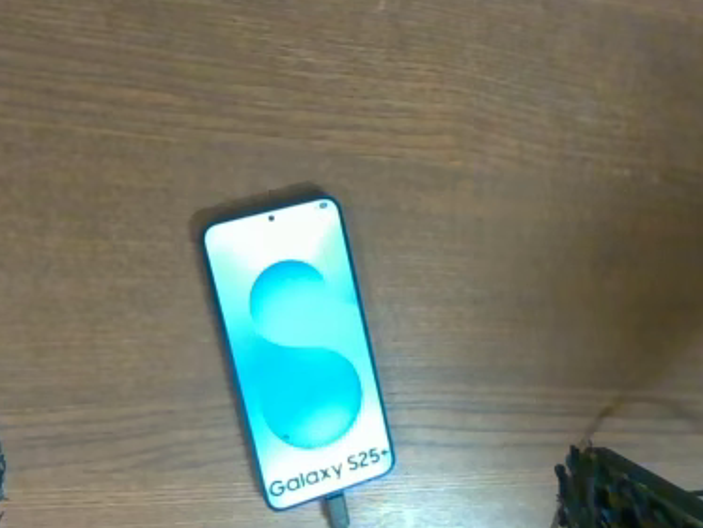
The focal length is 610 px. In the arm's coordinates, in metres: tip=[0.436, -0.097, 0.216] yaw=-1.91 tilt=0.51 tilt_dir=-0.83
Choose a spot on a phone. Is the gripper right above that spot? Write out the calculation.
Phone: at (279, 256)
Going straight down, the gripper lands at: (180, 319)
Error right in the picture ≈ 0.049 m
Error up in the picture ≈ 0.032 m
Picture right, in the arm's axes = (cos(yaw), sin(yaw)) = (cos(-1.91), sin(-1.91)) = (-0.333, -0.943)
Picture up, in the arm's axes = (-sin(yaw), cos(yaw)) = (0.943, -0.333)
Move = error right × picture right + error up × picture up = 0.049 × (-0.333, -0.943) + 0.032 × (0.943, -0.333) = (0.014, -0.057) m
New position = tip + move = (0.436, -0.097) + (0.014, -0.057) = (0.450, -0.154) m
Length of the move = √(0.014² + (-0.057)²) = 0.059 m
Lined up (within 0.02 m)? 0.059 ≥ 0.02, so no
